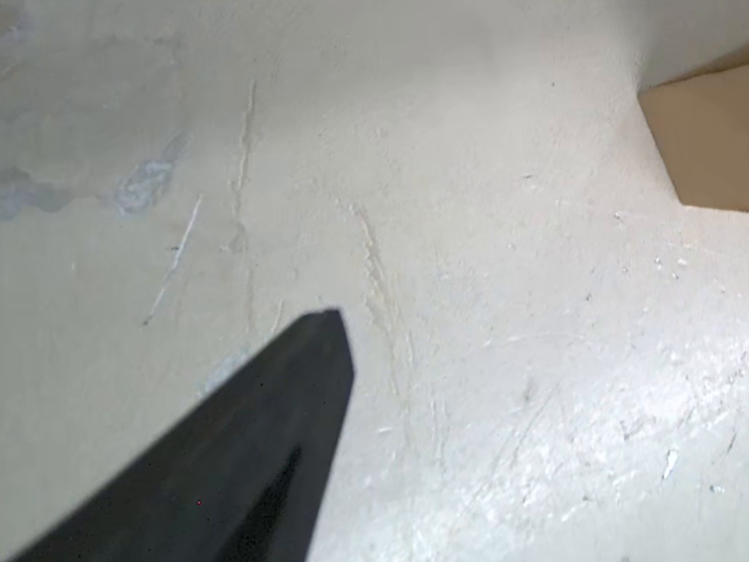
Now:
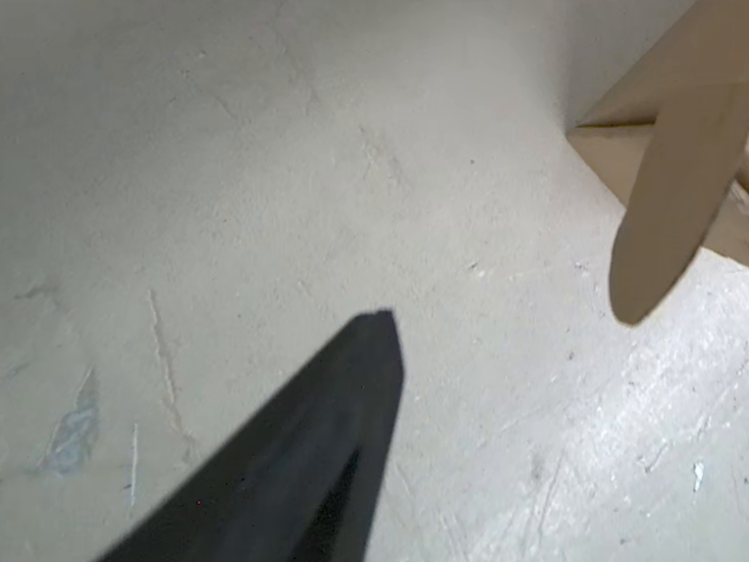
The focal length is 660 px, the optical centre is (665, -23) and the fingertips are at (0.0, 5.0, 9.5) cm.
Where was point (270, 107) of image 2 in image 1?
out of view
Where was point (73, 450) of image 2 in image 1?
[142, 194]
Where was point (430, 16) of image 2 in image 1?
out of view
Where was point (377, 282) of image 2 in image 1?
[444, 155]
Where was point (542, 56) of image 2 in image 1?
[636, 18]
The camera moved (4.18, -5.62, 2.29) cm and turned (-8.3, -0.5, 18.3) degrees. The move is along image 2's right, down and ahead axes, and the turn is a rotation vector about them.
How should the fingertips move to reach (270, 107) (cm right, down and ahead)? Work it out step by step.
Match in image 1: out of view, so can't triangulate
Depth ≈ 25.3 cm
Right of the camera ≈ -15.1 cm
Down from the camera ≈ 4.7 cm
Offset = (right, down, depth) - fingertips = (-15.1, 4.7, 25.3) - (0.0, 5.0, 9.5) = (-15.1, -0.3, 15.8) cm
Between the fingers? no
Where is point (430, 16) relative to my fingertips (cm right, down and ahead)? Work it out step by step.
Match in image 1: out of view, so can't triangulate
Depth ≈ 27.8 cm
Right of the camera = (x - centre x) * depth / focal length = (430 - 665) * 27.8 / 660 = -9.9 cm
Down from the camera = (y - centre y) * depth / focal length = (16 - (-23)) * 27.8 / 660 = 1.6 cm
Offset = (right, down, depth) - fingertips = (-9.9, 1.6, 27.8) - (0.0, 5.0, 9.5) = (-9.9, -3.4, 18.3) cm
Between the fingers? no
